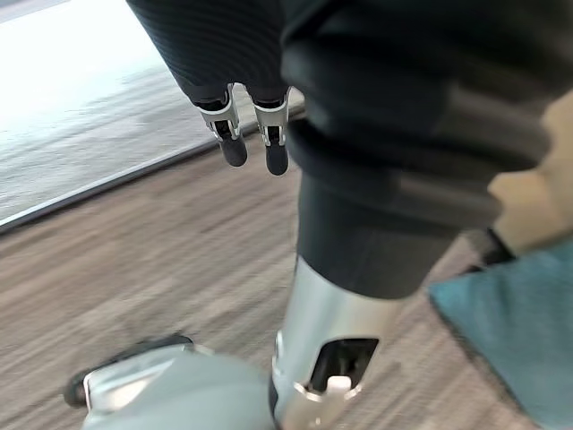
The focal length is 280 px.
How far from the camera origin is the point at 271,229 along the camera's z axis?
60.1 centimetres

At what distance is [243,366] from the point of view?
0.186 meters

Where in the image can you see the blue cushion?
(518, 340)

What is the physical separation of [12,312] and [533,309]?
89.1 cm

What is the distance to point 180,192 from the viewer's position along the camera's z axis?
60.0 centimetres

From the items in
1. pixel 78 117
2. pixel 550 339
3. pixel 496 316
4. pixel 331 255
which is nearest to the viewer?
pixel 331 255

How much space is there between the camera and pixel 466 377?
21.70 inches

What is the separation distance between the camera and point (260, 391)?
0.157m

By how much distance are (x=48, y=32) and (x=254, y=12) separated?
95.8 centimetres

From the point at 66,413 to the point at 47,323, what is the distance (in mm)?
149

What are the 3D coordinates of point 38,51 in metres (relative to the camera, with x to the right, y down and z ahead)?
(-0.610, -0.431, 0.662)

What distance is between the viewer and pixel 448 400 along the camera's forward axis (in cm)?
53.1

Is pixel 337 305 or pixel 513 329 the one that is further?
pixel 513 329

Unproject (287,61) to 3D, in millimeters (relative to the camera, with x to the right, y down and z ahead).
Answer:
(-1, -35, 58)

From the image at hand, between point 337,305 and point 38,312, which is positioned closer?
point 337,305

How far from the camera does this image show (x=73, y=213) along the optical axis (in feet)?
1.803

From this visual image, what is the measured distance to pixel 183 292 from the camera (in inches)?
20.82

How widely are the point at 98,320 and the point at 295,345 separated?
21.70 inches
